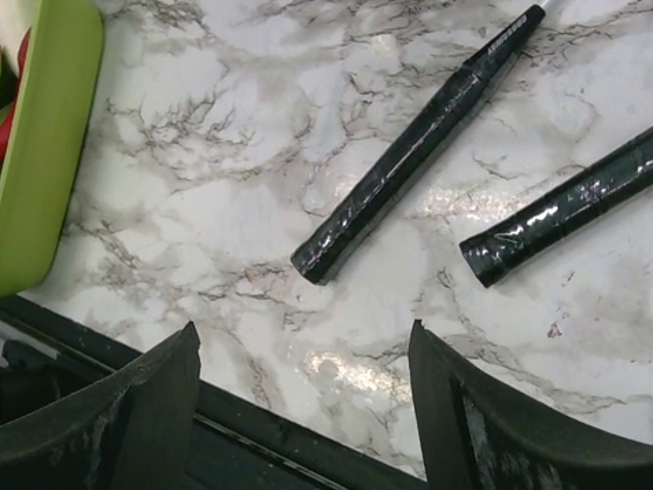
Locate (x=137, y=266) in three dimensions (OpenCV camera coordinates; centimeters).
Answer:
(-17.0, 2.0, 48.3)

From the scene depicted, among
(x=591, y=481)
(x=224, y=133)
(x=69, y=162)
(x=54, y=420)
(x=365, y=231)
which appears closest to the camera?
(x=591, y=481)

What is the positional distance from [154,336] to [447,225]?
0.901ft

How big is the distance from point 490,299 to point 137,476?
9.91 inches

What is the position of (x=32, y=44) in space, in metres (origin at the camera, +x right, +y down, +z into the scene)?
(-0.250, -0.170, 0.462)

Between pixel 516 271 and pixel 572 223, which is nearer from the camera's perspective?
pixel 572 223

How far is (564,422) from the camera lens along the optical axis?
0.083m

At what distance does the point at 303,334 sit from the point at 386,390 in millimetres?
73

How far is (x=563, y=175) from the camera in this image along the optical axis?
11.74 inches

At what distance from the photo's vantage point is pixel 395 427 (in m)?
0.335

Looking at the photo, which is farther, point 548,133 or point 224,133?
point 224,133

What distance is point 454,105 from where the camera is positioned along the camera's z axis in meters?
0.315

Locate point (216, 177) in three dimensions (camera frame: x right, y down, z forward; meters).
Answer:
(-0.090, -0.054, 0.440)

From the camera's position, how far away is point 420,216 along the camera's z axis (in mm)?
341

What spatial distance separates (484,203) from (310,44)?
181mm

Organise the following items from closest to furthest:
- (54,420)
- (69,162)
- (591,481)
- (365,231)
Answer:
(591,481), (54,420), (365,231), (69,162)

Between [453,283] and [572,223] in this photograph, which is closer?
[572,223]

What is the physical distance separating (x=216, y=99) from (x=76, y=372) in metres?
0.296

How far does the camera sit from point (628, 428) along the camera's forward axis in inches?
10.50

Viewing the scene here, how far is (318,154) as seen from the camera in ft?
1.273

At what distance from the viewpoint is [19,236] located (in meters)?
0.498

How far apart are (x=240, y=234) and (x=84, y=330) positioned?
216mm

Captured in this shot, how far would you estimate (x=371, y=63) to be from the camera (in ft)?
1.221
